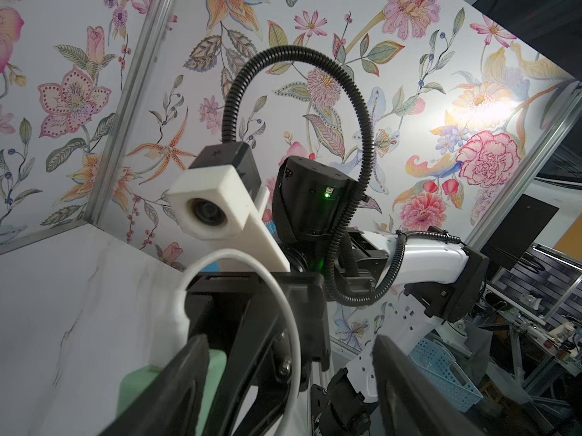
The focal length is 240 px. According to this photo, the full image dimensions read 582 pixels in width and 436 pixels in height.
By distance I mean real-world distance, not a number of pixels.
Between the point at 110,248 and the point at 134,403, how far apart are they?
2.408ft

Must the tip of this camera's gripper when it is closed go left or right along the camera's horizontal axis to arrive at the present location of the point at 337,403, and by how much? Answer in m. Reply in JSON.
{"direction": "right", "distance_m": 0.087}

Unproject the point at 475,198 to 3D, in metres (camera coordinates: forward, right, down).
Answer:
(0.699, 0.530, -0.054)

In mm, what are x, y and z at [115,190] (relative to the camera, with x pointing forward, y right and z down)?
(739, -532, -79)

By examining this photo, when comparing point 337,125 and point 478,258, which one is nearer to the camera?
point 478,258

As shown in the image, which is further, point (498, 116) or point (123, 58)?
point (498, 116)

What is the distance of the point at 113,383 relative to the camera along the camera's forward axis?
406 mm

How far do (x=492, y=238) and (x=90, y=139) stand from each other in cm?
122.0

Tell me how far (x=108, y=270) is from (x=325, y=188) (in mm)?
628

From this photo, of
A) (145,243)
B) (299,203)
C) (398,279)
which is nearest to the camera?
(299,203)

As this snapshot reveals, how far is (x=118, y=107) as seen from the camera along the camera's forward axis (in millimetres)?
655

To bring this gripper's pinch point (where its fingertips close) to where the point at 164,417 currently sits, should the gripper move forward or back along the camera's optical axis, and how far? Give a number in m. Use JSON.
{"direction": "back", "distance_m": 0.030}

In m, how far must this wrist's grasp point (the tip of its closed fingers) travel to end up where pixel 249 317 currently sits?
0.036

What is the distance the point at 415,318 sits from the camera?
417 millimetres

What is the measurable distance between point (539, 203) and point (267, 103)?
2.879 feet

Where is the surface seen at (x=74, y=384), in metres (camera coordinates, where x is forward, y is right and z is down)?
(0.380, -0.333, 0.239)

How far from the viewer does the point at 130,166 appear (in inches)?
28.37

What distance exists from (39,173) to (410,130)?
89.7 cm

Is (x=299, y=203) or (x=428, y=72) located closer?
(x=299, y=203)

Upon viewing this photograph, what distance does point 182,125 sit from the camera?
68.8 centimetres

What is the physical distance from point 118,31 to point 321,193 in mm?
670

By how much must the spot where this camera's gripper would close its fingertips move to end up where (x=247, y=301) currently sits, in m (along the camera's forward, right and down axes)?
(0.040, -0.024, -0.005)

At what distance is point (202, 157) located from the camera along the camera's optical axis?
0.398 ft

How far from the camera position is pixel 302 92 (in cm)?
65.4

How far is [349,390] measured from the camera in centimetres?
46.2

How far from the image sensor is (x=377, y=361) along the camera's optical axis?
0.302 ft

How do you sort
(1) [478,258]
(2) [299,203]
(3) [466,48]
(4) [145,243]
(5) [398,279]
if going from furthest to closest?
(4) [145,243], (3) [466,48], (1) [478,258], (5) [398,279], (2) [299,203]
